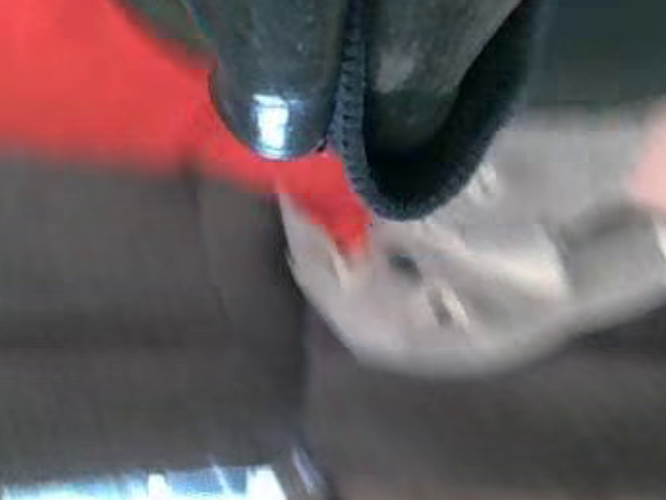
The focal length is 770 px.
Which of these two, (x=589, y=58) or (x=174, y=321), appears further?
(x=174, y=321)

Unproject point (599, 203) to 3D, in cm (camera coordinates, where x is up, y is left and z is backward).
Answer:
(4.8, -26.6, -77.7)

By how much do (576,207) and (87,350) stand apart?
0.571m

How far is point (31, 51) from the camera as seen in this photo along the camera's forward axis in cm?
67.0

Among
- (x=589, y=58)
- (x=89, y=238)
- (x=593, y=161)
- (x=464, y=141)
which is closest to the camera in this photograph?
(x=464, y=141)

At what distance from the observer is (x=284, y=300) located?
952 mm

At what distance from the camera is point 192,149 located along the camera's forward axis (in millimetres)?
833

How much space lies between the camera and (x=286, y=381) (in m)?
0.962

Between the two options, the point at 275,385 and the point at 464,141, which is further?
the point at 275,385

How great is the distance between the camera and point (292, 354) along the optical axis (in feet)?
3.169

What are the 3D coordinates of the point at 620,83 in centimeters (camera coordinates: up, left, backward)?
(8.6, -14.8, -39.8)

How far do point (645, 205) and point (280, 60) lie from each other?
810 millimetres

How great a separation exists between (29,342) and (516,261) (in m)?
0.563

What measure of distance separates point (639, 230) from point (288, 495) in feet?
2.048

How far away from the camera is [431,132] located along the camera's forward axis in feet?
0.259

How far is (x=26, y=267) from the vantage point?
0.886m

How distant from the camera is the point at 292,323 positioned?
962 mm

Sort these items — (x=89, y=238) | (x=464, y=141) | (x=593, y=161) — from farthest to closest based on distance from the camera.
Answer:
(x=89, y=238) → (x=593, y=161) → (x=464, y=141)

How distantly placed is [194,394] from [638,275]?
516 millimetres

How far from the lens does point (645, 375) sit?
3.220 ft

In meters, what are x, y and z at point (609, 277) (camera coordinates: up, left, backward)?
(-0.027, -0.287, -0.816)

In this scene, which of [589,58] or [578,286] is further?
[578,286]

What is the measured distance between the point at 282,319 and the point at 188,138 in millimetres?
265
